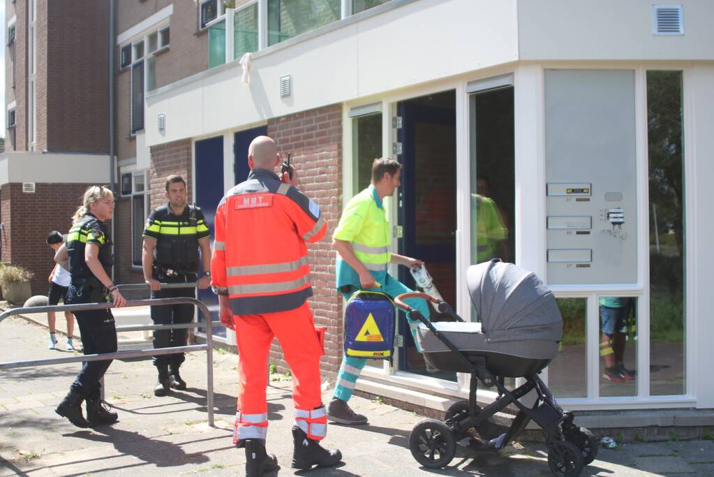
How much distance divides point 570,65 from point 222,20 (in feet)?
18.8

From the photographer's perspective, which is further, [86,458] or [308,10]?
[308,10]

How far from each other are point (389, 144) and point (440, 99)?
111cm

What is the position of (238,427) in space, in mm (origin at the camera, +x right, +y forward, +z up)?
(-756, 4758, -1201)

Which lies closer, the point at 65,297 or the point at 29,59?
the point at 65,297

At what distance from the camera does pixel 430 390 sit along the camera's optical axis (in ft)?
21.2

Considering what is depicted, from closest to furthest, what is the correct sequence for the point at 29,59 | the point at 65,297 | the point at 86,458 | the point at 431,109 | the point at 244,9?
the point at 86,458, the point at 65,297, the point at 431,109, the point at 244,9, the point at 29,59

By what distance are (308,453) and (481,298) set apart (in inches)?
60.0

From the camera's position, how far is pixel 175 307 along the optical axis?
290 inches

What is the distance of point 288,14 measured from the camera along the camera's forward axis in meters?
8.53

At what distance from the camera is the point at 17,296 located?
57.6ft

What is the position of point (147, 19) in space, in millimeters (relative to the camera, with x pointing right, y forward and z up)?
(-4991, 17797, 5224)

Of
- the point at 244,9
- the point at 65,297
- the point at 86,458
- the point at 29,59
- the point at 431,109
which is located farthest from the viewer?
the point at 29,59

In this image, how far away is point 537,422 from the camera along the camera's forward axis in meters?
4.68

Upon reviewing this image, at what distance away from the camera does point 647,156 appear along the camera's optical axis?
5.83m

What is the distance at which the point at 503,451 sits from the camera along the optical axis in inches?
214

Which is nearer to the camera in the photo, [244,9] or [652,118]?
[652,118]

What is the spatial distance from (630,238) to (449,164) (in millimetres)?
2835

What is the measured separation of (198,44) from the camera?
1473 cm

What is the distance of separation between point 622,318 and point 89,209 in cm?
440

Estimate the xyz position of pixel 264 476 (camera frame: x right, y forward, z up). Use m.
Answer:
(-0.61, 4.89, -1.56)

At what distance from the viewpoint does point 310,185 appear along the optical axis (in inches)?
310

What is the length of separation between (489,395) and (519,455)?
2.23 ft
